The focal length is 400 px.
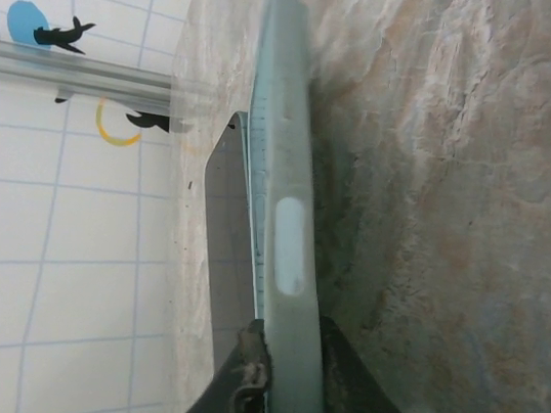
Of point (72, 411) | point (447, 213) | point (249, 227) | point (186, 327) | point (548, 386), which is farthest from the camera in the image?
point (72, 411)

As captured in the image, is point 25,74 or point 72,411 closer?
point 72,411

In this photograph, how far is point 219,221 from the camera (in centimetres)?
21.3

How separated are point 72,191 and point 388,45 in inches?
17.98

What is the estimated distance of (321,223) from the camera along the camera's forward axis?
0.138 m

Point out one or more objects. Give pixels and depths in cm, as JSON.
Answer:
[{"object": "case", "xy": [285, 153], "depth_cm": 9.6}]

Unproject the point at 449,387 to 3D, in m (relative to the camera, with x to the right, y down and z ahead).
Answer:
(0.037, 0.038, 0.084)

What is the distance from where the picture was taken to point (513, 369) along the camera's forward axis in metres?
0.072

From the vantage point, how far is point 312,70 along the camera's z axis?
15.3 cm

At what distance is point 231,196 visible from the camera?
0.640 feet

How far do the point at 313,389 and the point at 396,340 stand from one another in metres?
0.033

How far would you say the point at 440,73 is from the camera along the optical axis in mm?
93

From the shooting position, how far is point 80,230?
0.465m

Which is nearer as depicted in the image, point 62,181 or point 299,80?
point 299,80

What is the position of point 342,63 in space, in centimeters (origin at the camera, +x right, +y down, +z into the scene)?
(2.3, -4.8, 13.3)

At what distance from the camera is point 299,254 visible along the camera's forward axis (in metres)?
0.086

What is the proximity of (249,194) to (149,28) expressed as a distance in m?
0.386

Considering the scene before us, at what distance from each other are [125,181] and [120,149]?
4.5 cm
